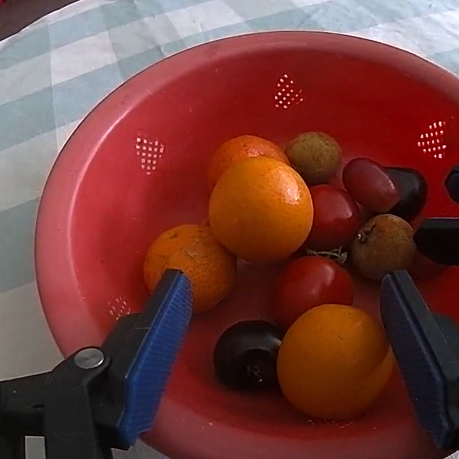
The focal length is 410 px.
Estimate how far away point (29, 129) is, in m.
0.23
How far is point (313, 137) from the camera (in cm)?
19.7
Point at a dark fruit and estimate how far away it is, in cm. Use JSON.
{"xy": [248, 349], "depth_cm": 12.8}
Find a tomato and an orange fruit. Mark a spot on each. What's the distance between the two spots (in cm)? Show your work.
Tomato: pixel (313, 281), depth ≈ 14.2 cm
Orange fruit: pixel (258, 201), depth ≈ 13.8 cm
Difference in the image plane ≈ 3.5 cm
Depth difference = 14.2 - 13.8 = 0.4 cm
Total distance = √(difference in the image plane² + depth difference²) = √(3.5² + 0.4²) = 3.5 cm
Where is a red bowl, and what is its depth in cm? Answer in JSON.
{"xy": [128, 177], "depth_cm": 16.7}
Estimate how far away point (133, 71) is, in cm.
27.2
